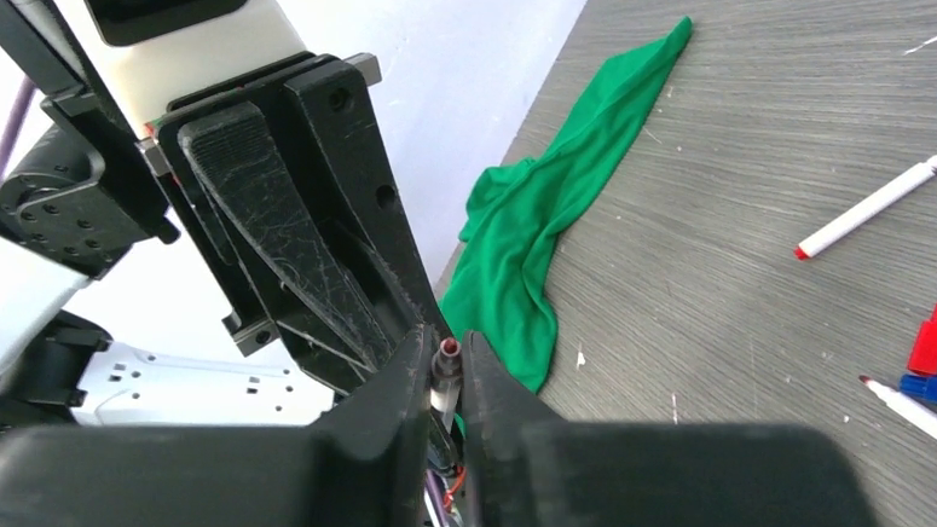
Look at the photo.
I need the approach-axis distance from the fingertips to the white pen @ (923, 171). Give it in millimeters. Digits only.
126

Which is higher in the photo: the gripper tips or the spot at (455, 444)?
the gripper tips

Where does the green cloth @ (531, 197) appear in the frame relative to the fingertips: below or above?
above

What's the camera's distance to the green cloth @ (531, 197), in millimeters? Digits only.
511

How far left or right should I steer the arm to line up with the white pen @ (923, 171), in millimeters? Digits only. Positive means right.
238

